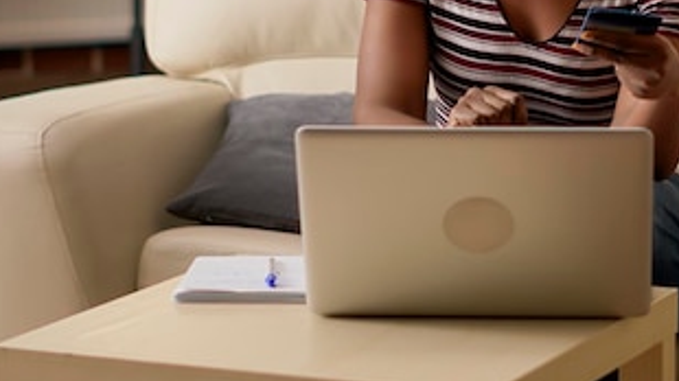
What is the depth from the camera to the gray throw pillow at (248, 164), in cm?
313.3
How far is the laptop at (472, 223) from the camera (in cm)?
208.2
